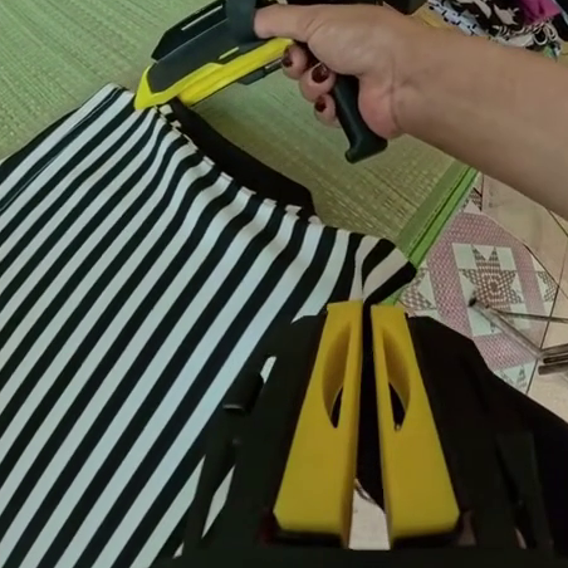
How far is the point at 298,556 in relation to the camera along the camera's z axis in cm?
4.8

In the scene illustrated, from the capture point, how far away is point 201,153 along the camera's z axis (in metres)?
0.210

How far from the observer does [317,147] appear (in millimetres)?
245

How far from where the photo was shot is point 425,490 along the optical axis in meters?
0.058

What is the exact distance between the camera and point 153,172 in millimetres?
208

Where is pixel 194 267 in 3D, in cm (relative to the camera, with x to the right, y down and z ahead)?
(-5.0, -1.0, 19.5)

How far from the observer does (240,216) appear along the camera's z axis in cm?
20.2

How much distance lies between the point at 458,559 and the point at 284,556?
1.15 inches

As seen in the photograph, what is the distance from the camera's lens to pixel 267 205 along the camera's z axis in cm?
20.7

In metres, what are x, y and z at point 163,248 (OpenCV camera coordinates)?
(-0.068, -0.021, 0.197)

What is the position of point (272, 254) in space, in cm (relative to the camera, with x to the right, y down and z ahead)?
(-0.7, -1.7, 20.0)

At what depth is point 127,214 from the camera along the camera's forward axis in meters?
0.207

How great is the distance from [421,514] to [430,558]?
0.013 meters

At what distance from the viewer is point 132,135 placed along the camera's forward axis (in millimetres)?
218
